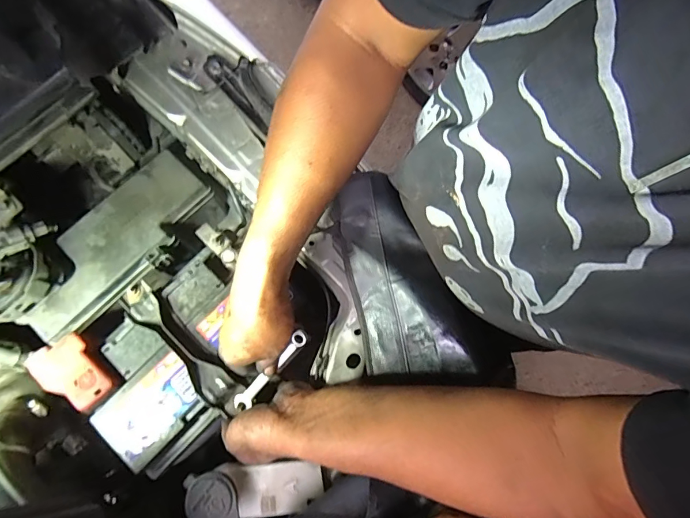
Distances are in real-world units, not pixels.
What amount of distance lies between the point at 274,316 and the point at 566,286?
25.1 cm

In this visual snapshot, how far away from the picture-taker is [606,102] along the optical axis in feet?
0.696

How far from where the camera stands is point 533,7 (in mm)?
218

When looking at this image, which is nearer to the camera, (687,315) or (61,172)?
(687,315)

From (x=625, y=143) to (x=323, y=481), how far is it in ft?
1.324

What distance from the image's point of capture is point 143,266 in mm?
564

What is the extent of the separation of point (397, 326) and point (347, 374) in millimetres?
80

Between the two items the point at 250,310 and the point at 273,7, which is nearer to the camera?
the point at 250,310

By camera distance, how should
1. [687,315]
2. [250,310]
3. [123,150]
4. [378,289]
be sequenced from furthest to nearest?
[123,150], [378,289], [250,310], [687,315]

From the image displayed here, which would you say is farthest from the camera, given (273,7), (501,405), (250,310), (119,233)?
(273,7)

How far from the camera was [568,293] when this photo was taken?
0.880 ft

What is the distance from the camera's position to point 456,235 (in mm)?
355

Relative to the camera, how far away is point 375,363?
0.458 metres

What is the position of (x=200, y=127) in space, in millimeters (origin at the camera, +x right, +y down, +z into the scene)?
(-185, -168, 531)

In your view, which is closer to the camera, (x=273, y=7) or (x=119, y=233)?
(x=119, y=233)

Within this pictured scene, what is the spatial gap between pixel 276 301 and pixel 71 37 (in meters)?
0.367

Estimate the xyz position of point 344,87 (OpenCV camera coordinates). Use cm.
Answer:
(0.0, -13.6, 33.1)

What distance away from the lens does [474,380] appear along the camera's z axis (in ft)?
1.371

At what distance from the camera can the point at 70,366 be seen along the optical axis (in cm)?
47.9

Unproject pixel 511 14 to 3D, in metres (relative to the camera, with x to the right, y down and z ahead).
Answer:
(0.091, -0.134, 0.228)

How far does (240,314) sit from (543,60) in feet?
1.046

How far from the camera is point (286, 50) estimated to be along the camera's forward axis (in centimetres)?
175.8

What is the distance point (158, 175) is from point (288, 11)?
1.630 meters
